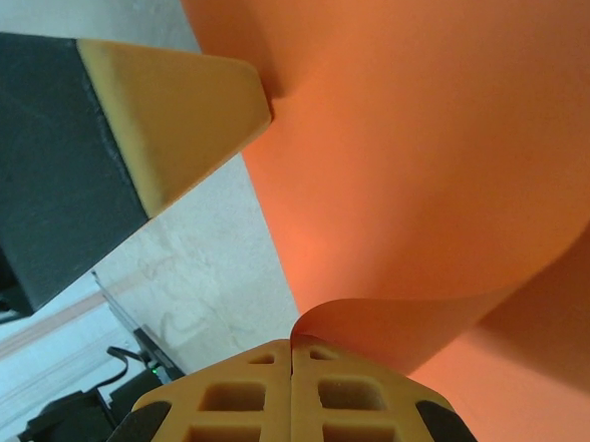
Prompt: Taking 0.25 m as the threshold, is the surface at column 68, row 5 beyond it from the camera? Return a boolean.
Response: False

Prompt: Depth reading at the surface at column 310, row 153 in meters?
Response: Maybe 0.102 m.

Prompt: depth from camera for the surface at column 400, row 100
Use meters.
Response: Depth: 0.076 m.

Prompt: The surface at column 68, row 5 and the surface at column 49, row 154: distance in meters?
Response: Around 0.164 m, point to point.

